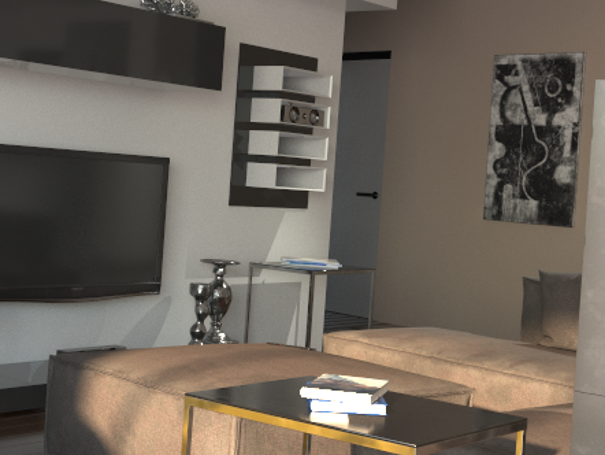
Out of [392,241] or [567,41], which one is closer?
[567,41]

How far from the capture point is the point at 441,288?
8829 mm

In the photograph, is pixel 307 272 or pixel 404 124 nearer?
pixel 307 272

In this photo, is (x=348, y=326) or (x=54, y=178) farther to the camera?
(x=348, y=326)

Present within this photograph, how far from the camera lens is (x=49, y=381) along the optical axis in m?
4.19

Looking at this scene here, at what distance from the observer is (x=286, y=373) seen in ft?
12.7

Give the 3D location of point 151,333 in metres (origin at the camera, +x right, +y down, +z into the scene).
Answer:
(-0.78, 0.55, 6.28)

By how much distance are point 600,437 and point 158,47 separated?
382cm

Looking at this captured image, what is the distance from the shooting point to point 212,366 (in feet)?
12.8

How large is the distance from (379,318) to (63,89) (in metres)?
4.21

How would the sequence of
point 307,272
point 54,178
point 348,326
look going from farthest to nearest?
point 348,326, point 307,272, point 54,178

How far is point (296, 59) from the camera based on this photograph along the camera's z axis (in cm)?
702

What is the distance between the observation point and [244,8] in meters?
6.64

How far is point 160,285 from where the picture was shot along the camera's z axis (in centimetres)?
610

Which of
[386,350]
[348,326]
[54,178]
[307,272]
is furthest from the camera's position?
[348,326]

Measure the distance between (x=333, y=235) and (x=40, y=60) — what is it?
4921mm

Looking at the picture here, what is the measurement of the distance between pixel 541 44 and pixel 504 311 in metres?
1.87

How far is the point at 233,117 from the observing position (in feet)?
21.8

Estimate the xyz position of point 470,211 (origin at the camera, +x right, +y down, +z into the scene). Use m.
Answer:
(1.21, -0.11, 8.65)

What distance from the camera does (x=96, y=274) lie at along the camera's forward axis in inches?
227

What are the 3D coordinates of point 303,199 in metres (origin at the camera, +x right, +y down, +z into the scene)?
(0.00, -0.17, 7.18)

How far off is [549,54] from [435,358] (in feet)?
12.8

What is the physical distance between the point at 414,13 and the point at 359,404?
6.88 metres
